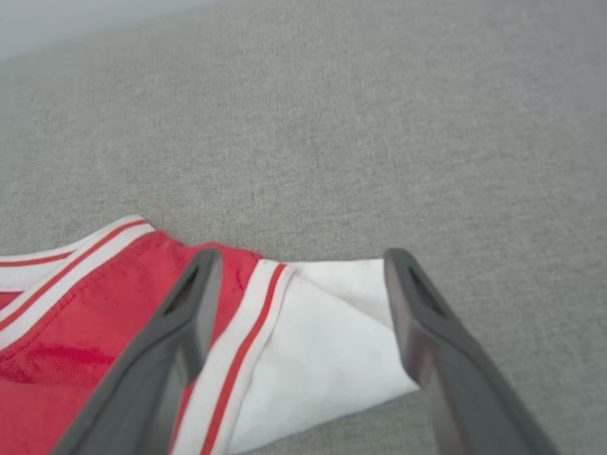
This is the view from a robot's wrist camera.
Q1. What's the distance to the spot at pixel (156,93) from the camera position?
[A] 79 mm
[B] 42 mm
[C] 280 mm
[D] 148 mm
A1. [C]

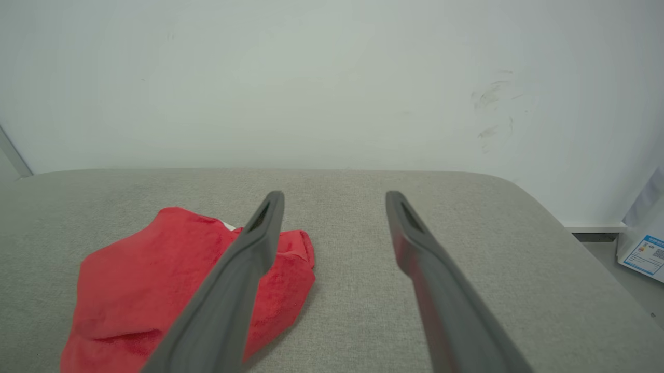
Q2. What's the distance to the spot at pixel (505,182) from the camera position?
[A] 918 mm
[B] 478 mm
A2. [B]

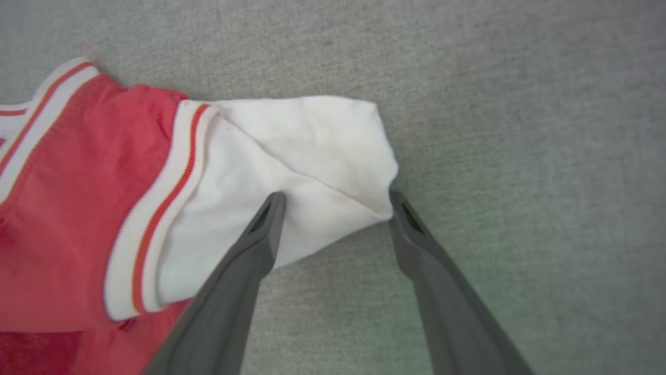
Q3. What's the distance to the spot at pixel (487,97) from the camera position?
[A] 284 mm
[B] 506 mm
[C] 89 mm
[D] 159 mm
A3. [C]

